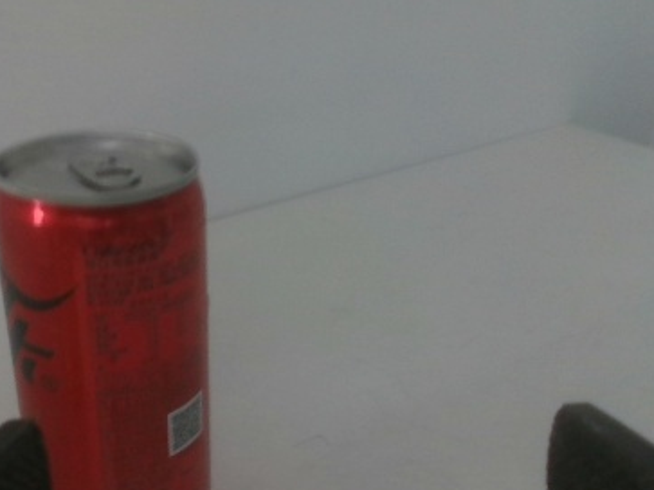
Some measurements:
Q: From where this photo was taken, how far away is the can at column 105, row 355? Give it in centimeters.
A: Approx. 21.3 cm
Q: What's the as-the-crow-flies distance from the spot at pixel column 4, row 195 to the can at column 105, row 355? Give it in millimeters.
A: Approx. 49 mm
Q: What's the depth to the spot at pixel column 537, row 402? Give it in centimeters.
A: Approx. 38.5 cm
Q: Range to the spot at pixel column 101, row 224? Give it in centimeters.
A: Approx. 19.9 cm
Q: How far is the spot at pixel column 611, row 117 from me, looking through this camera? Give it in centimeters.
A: Approx. 79.5 cm
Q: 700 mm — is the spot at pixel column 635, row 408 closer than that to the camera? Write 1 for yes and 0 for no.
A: 1
